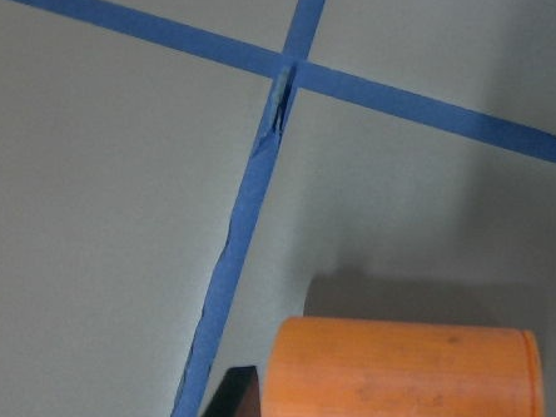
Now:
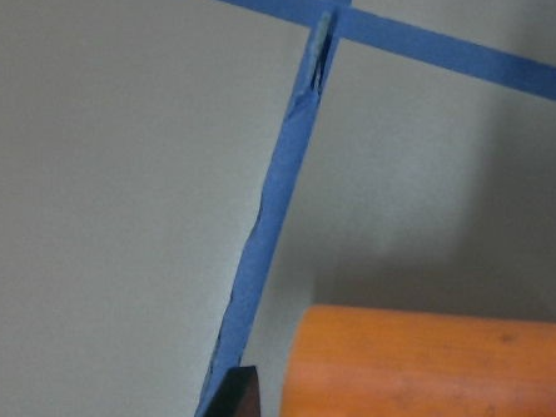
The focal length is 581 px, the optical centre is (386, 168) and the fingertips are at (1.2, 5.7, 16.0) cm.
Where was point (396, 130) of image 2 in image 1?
[347, 167]
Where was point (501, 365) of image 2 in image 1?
[448, 362]
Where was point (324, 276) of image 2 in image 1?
[285, 292]
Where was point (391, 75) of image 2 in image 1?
[342, 120]
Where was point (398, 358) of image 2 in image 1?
[362, 358]
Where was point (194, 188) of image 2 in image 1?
[170, 217]
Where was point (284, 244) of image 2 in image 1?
[249, 266]
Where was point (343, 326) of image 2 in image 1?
[316, 332]
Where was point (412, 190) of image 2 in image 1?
[360, 218]
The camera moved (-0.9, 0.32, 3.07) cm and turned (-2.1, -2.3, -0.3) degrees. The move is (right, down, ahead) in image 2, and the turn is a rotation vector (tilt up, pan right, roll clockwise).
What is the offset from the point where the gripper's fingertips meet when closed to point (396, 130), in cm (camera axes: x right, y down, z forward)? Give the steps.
In image 1: (347, 167)
Lens distortion: small
Without the rotation = (347, 167) rotated by (2.1, 2.3, 0.3) degrees = (370, 146)
Parallax in x = 370 - 396 = -26 px
Pixels from centre = 370 - 386 = -16 px
Depth = (focal length · move right - pixels from centre · move ahead) / parallax = (581 · (-0.9) - (-16) · 3.07) / (-26) = (-522.9 - (-49.12)) / (-26) = -473.78 / (-26) = 18.2 cm
Right of the camera = (x - centre x) · depth / focal length = (396 - 386) · 18.2 / 581 = 0.3 cm
Down from the camera = (y - centre y) · depth / focal length = (130 - 168) · 18.2 / 581 = -1.2 cm
Offset = (right, down, depth) - fingertips = (0.3, -1.2, 18.2) - (1.2, 5.7, 16.0) = (-0.9, -6.9, 2.2) cm
Between the fingers? no
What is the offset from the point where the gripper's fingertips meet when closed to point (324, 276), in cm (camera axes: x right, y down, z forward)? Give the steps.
In image 1: (285, 292)
Lens distortion: small
Without the rotation = (285, 292) rotated by (2.1, 2.3, 0.3) degrees = (309, 269)
Parallax in x = 309 - 324 = -15 px
Pixels from centre = 309 - 386 = -77 px
Depth = (focal length · move right - pixels from centre · move ahead) / parallax = (581 · (-0.9) - (-77) · 3.07) / (-15) = (-522.9 - (-236.39)) / (-15) = -286.51 / (-15) = 19.1 cm
Right of the camera = (x - centre x) · depth / focal length = (324 - 386) · 19.1 / 581 = -2.0 cm
Down from the camera = (y - centre y) · depth / focal length = (276 - 168) · 19.1 / 581 = 3.6 cm
Offset = (right, down, depth) - fingertips = (-2.0, 3.6, 19.1) - (1.2, 5.7, 16.0) = (-3.2, -2.1, 3.1) cm
Between the fingers? no
